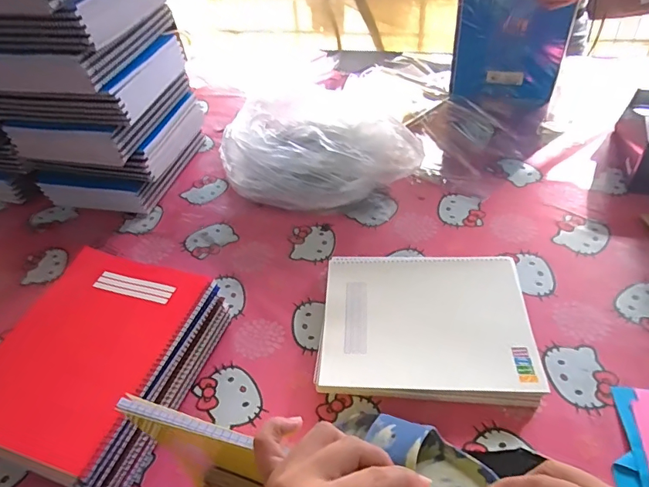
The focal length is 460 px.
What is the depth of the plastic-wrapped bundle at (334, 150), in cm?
80.2
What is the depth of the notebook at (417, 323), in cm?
58.3
